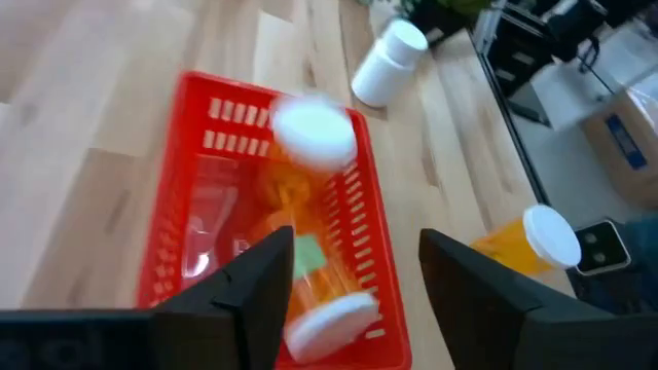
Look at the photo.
Work out how far pixel (483, 117) is from the camera's viewpoint. No need to be exact. About 40 centimeters.
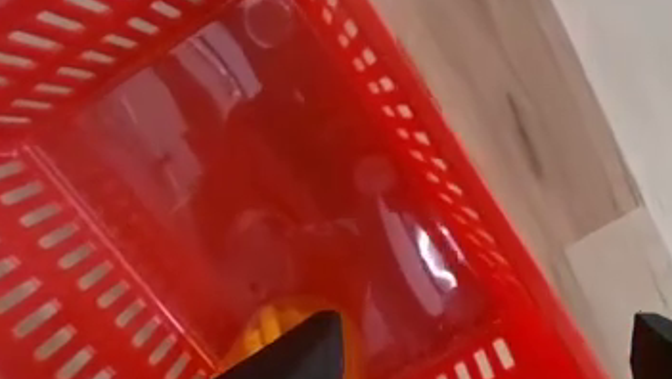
Work out how far pixel (123, 267) is from the camera's viewpoint. No need to be exact. About 19 centimeters.
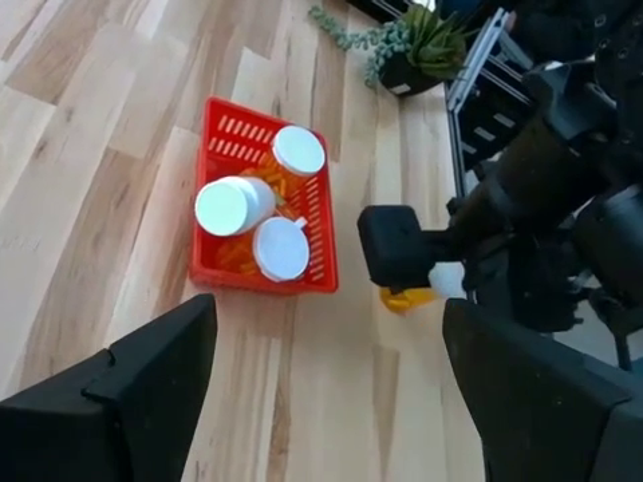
Work out how far pixel (579, 99) is from the camera's viewpoint. No need to be exact. About 25 centimeters.
